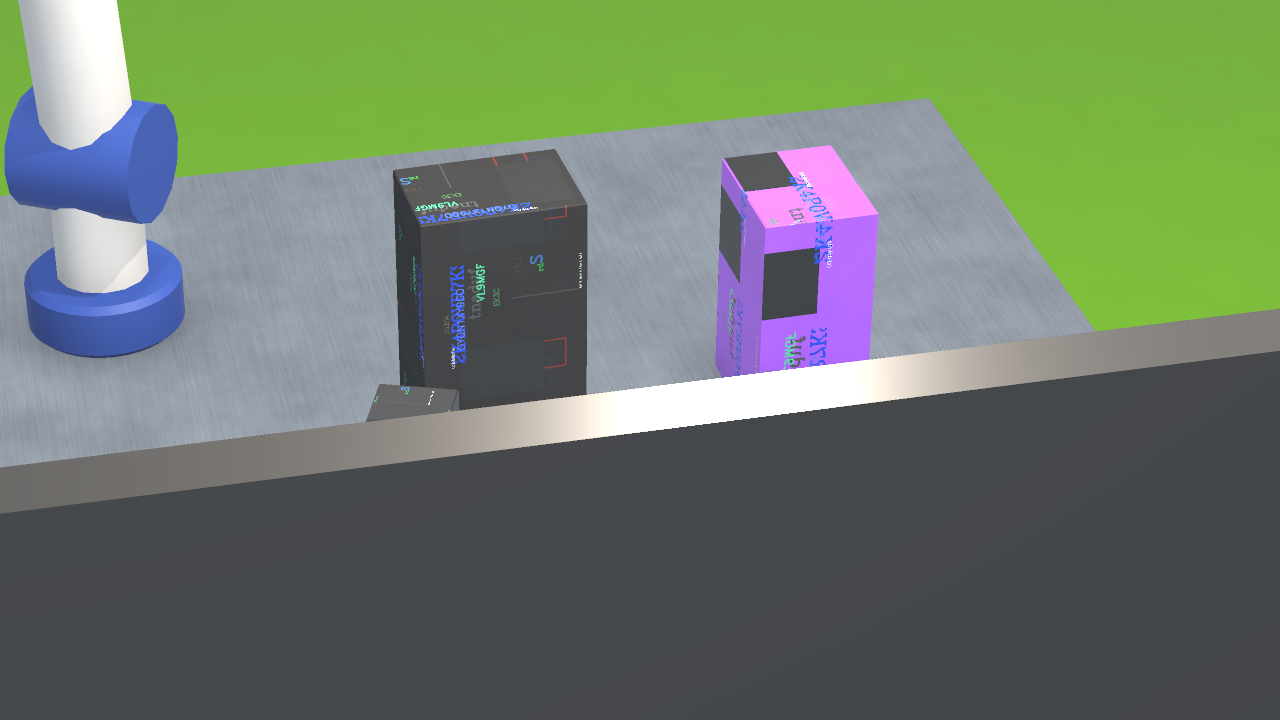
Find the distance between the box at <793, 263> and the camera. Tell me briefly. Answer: 1.66 metres, roughly.
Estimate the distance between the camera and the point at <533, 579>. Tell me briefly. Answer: Roughly 0.78 metres from the viewpoint.
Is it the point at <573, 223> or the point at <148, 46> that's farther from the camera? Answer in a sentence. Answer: That's the point at <148, 46>.
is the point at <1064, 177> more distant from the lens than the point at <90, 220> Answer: yes
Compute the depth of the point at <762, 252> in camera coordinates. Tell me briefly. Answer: Roughly 1.65 metres.
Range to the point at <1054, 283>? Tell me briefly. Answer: 1.87 metres, roughly.
